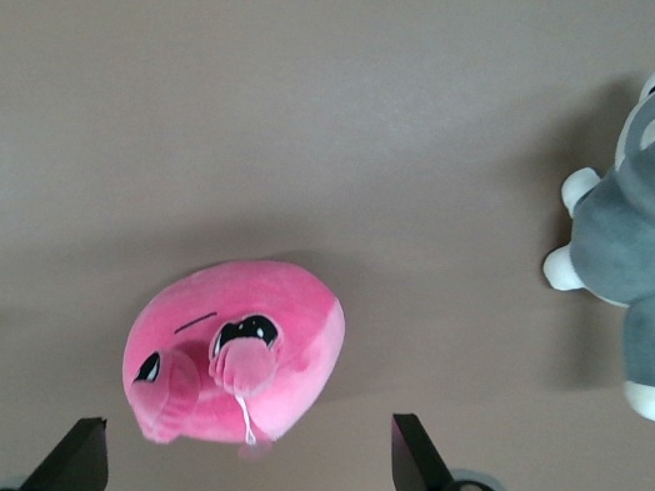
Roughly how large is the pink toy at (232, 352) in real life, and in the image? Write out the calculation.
Actual size ≈ 16.4 cm
Endpoints: (126, 349), (337, 355)
Apparent size = √((337 - 126)² + (355 - 349)²) = 211 px
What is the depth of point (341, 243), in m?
0.46
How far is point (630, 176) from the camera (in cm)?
33.9
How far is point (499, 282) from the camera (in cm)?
45.9
